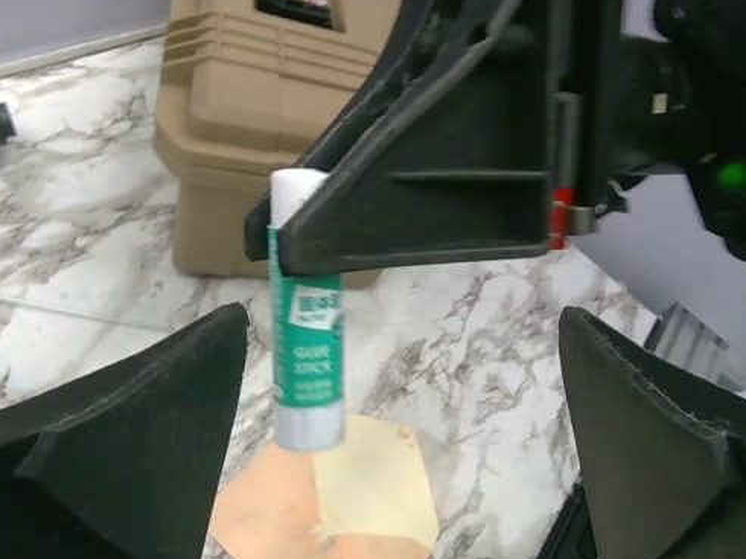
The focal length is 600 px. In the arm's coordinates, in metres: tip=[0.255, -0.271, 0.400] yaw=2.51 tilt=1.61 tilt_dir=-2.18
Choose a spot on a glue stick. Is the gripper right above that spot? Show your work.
Glue stick: at (308, 305)
Spot straight below the gripper: below the image
Error right in the image: about -0.022 m
Error up in the image: about 0.005 m
Image right, in the arm's axes = (cos(yaw), sin(yaw)) = (cos(2.51), sin(2.51)) = (-0.807, 0.590)
Image up, in the arm's axes = (-sin(yaw), cos(yaw)) = (-0.590, -0.807)
Move = error right * image right + error up * image up = -0.022 * (-0.807, 0.590) + 0.005 * (-0.590, -0.807) = (0.015, -0.017) m
Goal = tip + move = (0.255, -0.271) + (0.015, -0.017) = (0.270, -0.288) m
Length of the move = sqrt(0.015^2 + (-0.017)^2) = 0.023 m
Lined up (within 0.02 m)? 0.023 >= 0.02, so no
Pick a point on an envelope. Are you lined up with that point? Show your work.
Envelope: at (335, 526)
Spot straight below the gripper: below the image
Error right in the image: about 0.087 m
Error up in the image: about 0.071 m
Image right, in the arm's axes = (cos(yaw), sin(yaw)) = (cos(2.51), sin(2.51)) = (-0.807, 0.590)
Image up, in the arm's axes = (-sin(yaw), cos(yaw)) = (-0.590, -0.807)
Move = error right * image right + error up * image up = 0.087 * (-0.807, 0.590) + 0.071 * (-0.590, -0.807) = (-0.112, -0.006) m
Goal = tip + move = (0.255, -0.271) + (-0.112, -0.006) = (0.143, -0.277) m
Length of the move = sqrt((-0.112)^2 + (-0.006)^2) = 0.112 m
Lined up (within 0.02 m)? 0.112 >= 0.02, so no
